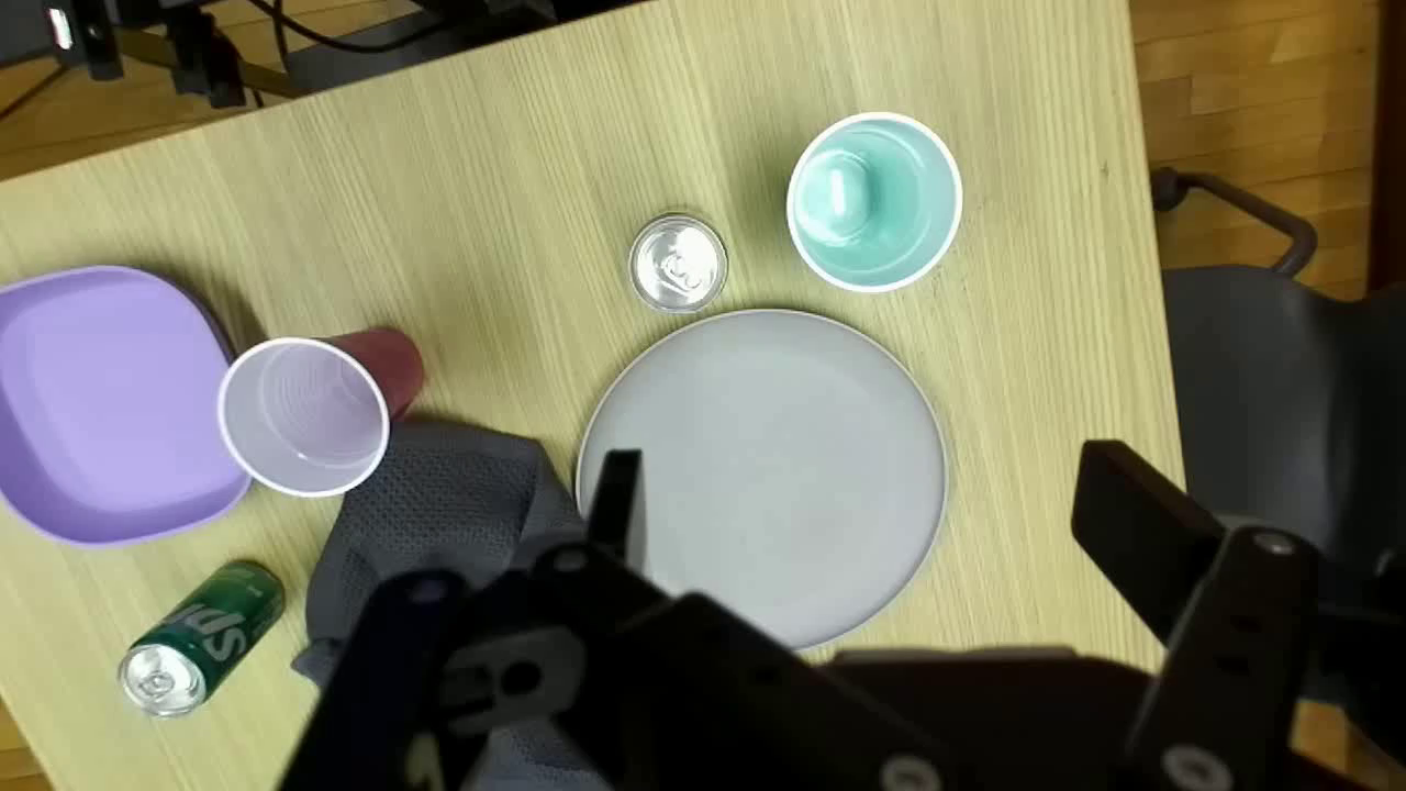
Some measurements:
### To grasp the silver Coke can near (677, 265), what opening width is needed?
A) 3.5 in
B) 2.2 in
B

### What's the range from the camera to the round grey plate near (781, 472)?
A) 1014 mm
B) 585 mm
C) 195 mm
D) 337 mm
B

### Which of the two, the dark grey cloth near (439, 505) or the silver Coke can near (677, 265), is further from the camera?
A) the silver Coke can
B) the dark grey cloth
B

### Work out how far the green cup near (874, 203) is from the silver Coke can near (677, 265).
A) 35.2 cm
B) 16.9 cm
B

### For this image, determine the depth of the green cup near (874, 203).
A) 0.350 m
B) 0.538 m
B

